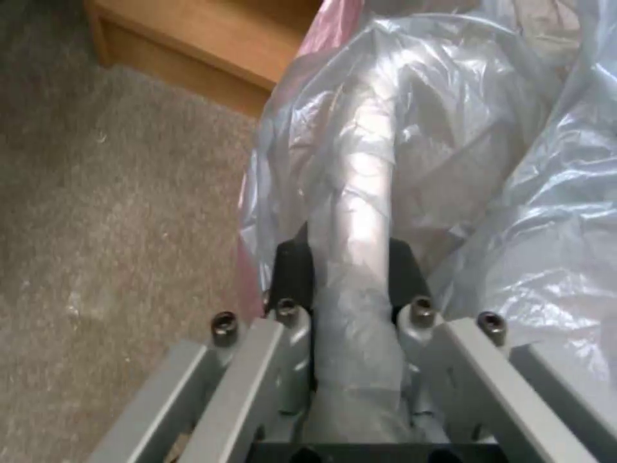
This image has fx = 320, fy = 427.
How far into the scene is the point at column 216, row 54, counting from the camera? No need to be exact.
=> 37 centimetres
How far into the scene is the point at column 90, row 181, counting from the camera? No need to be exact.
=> 35 centimetres
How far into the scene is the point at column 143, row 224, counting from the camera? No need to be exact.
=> 35 centimetres
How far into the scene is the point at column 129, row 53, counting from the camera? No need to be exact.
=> 39 centimetres
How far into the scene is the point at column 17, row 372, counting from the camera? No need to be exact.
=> 27 centimetres
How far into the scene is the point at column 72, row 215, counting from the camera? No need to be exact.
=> 33 centimetres
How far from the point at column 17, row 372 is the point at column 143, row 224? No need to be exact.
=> 14 centimetres
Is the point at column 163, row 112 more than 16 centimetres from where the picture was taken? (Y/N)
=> Y
